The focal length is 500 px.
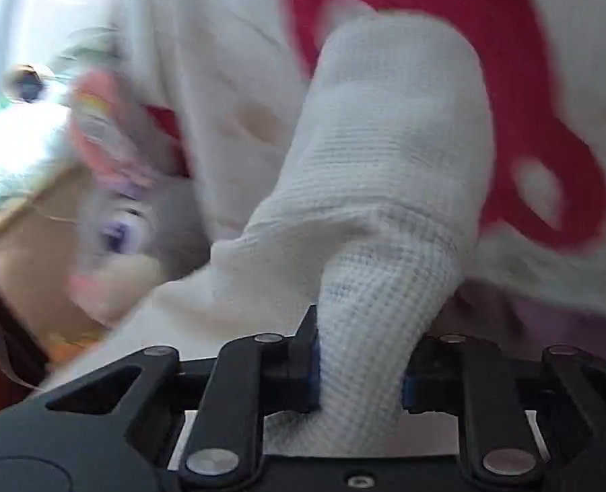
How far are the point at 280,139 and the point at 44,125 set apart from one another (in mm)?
419

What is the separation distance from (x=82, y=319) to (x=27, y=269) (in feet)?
0.347

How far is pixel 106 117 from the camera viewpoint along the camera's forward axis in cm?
53.9

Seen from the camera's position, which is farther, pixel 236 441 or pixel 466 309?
pixel 466 309

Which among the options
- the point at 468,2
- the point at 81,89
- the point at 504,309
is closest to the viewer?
the point at 468,2

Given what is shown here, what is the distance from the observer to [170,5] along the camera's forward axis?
1.450 feet

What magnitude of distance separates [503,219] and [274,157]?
0.737ft

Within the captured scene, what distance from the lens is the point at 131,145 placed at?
0.557 m

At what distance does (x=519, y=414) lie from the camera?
0.220 feet

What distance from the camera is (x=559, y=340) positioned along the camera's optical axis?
0.911ft

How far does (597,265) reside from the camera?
0.764 feet

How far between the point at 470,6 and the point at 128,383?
21.3 cm

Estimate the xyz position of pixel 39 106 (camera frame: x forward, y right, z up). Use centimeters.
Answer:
(68.2, -41.6, 20.6)

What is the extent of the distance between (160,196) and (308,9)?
0.314 metres

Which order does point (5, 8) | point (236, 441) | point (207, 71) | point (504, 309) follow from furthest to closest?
point (5, 8) → point (207, 71) → point (504, 309) → point (236, 441)

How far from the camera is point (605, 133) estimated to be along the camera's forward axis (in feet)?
0.621

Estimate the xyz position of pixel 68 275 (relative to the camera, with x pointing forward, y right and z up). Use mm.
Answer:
(646, -328, -46)

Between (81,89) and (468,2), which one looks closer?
(468,2)

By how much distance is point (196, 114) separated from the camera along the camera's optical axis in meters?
0.439

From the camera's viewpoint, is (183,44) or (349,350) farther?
(183,44)

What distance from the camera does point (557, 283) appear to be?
263 mm

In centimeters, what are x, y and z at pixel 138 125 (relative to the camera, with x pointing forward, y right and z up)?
(55.5, -19.6, 13.7)

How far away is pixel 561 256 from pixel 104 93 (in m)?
0.503
